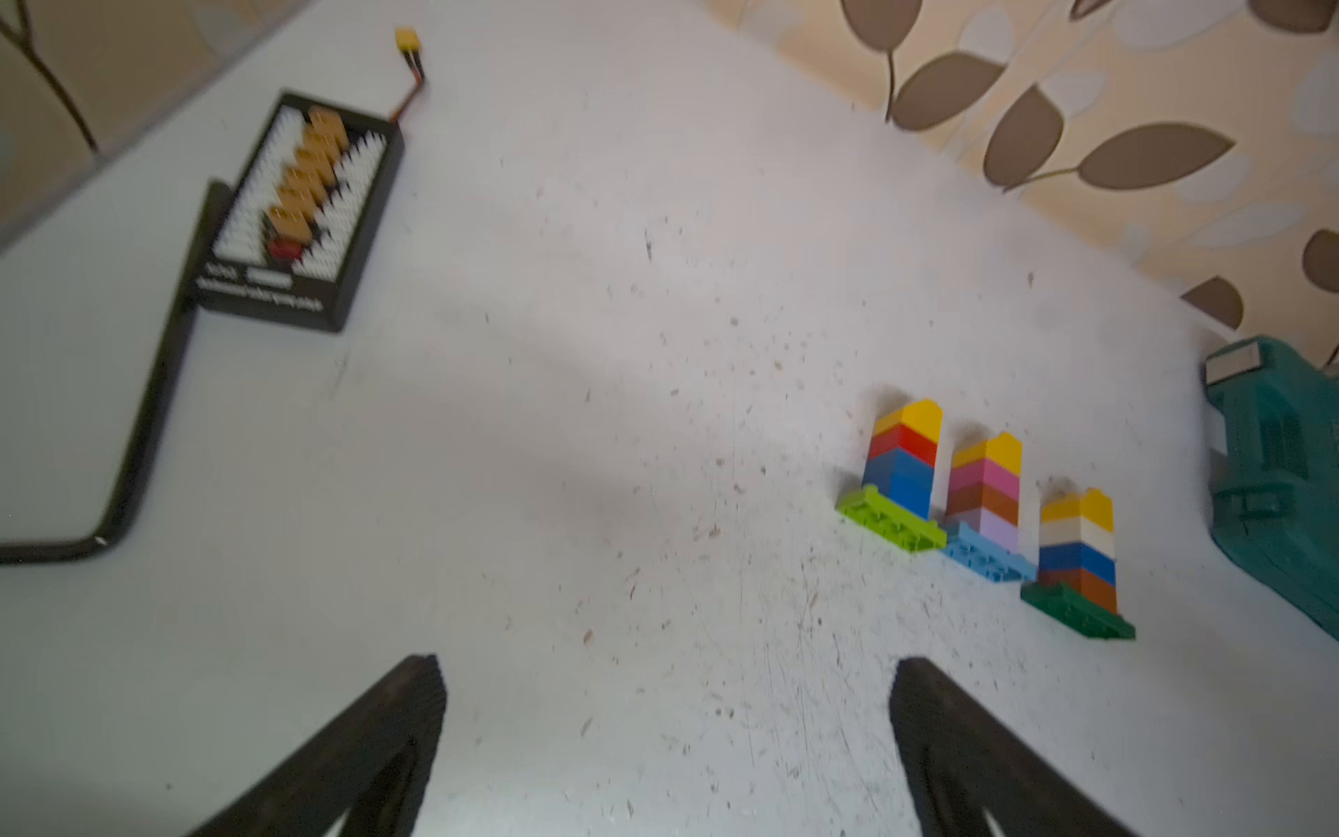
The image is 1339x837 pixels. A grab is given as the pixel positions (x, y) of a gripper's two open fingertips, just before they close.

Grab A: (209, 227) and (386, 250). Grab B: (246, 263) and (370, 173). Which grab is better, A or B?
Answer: A

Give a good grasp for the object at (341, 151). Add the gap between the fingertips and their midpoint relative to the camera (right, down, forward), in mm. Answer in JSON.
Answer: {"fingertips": [[225, 195], [394, 234]], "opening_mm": 90, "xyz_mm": [-215, -116, 282]}

